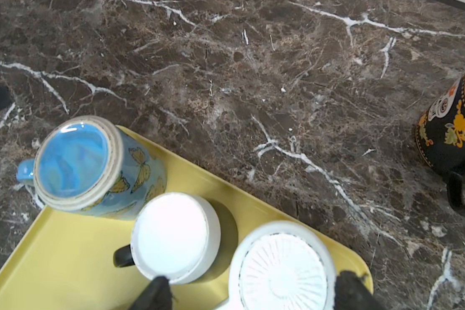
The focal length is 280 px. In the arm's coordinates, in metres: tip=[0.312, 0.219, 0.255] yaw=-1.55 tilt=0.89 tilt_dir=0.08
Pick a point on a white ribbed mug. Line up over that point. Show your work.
White ribbed mug: pixel (283, 287)
Where the gripper would land: (264, 271)
Error right in the picture ≈ 0.015 m
Error up in the picture ≈ -0.011 m
Picture right, in the arm's axes = (cos(yaw), sin(yaw)) = (cos(-1.55), sin(-1.55)) = (0.021, -1.000)
Picture up, in the arm's axes = (-sin(yaw), cos(yaw)) = (1.000, 0.021)
Move = error right × picture right + error up × picture up = 0.015 × (0.021, -1.000) + (-0.011) × (1.000, 0.021) = (-0.011, -0.015) m
Target = tip + move = (0.312, 0.219) + (-0.011, -0.015) = (0.301, 0.204) m
Length of the move = √((-0.011)² + (-0.015)²) = 0.019 m
Lined up before moving (within 0.02 m)? 0.019 < 0.02, so yes
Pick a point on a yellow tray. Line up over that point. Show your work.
Yellow tray: pixel (61, 271)
Where the gripper would land: (264, 271)
Error right in the picture ≈ -0.241 m
Error up in the picture ≈ -0.002 m
Picture right, in the arm's axes = (cos(yaw), sin(yaw)) = (cos(-1.55), sin(-1.55)) = (0.021, -1.000)
Picture up, in the arm's axes = (-sin(yaw), cos(yaw)) = (1.000, 0.021)
Move = error right × picture right + error up × picture up = -0.241 × (0.021, -1.000) + (-0.002) × (1.000, 0.021) = (-0.007, 0.241) m
Target = tip + move = (0.312, 0.219) + (-0.007, 0.241) = (0.305, 0.460) m
Length of the move = √((-0.007)² + 0.241²) = 0.241 m
Lined up before moving (within 0.02 m)? 0.241 ≥ 0.02, so no
